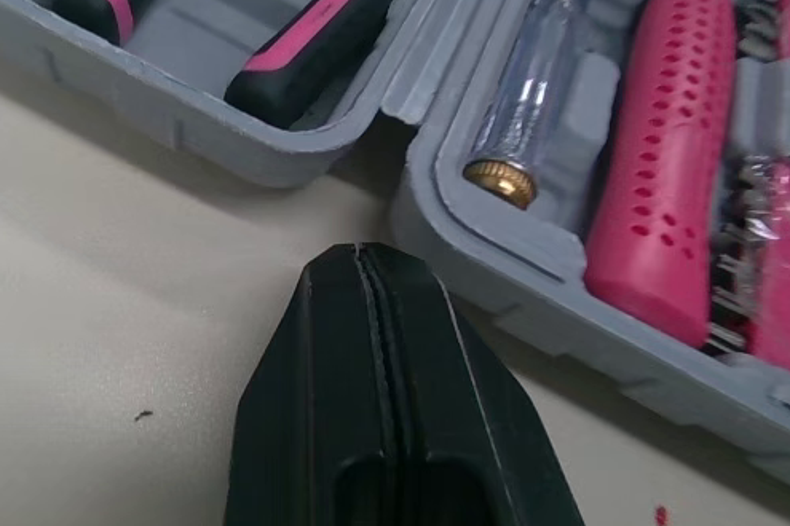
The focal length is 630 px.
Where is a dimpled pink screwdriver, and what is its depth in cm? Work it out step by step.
Location: (671, 136)
Opposite edges: (619, 93), (730, 104)
Size in the image = √((730 − 619)² + (104 − 93)²) = 112 px
Real size ≈ 2.2 cm
Distance = focal length × real size ÷ size in the image = 630 × 2.2 ÷ 112 = 12.4 cm
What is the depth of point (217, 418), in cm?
9.5
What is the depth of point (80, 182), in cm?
10.5
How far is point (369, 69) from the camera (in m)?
0.107
